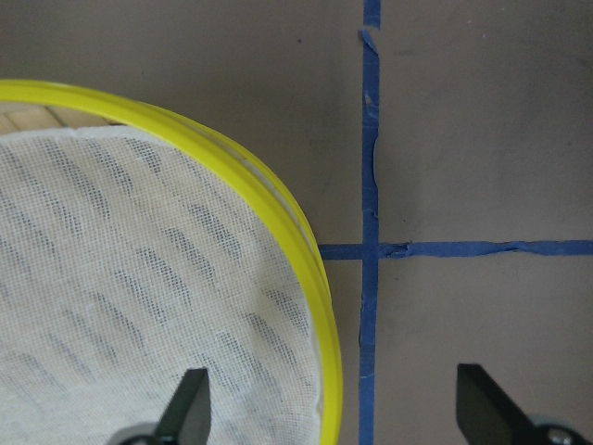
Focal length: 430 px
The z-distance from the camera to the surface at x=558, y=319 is 0.282 metres.
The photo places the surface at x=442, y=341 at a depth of 0.282 metres.
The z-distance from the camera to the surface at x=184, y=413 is 0.116 metres.
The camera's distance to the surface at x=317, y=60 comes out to 0.253 metres.
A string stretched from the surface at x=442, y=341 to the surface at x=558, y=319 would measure 0.078 metres.
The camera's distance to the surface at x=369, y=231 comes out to 0.269 metres.
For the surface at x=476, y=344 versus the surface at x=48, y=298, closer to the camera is the surface at x=48, y=298.
